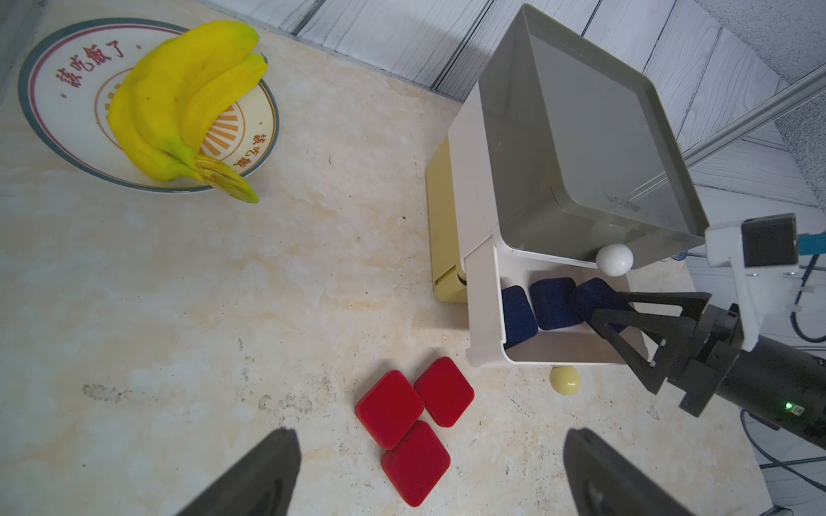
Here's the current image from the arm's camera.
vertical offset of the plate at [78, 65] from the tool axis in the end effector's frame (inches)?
In the end effector's frame, the plate's up/down displacement from the approach line is 5.1 in up.
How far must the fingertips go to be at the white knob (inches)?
The straight-line distance between the gripper tips and the white knob is 9.4 in.
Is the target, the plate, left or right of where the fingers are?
In this image, the plate sits on the gripper's left.
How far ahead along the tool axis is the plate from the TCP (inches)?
The plate lies ahead of the gripper tips, along the gripper axis, by 10.7 in.
